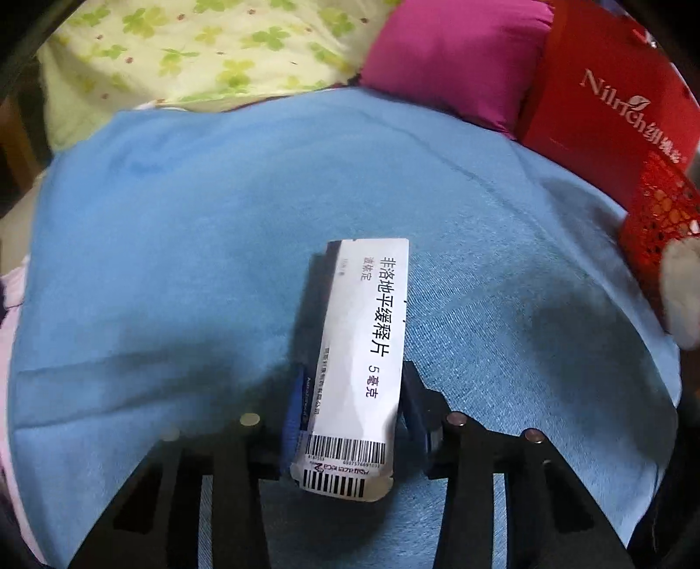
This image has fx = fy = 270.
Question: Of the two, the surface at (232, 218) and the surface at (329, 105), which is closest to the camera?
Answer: the surface at (232, 218)

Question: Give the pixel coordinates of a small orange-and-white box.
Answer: small orange-and-white box not visible

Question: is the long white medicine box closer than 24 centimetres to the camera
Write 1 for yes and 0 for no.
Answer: 1

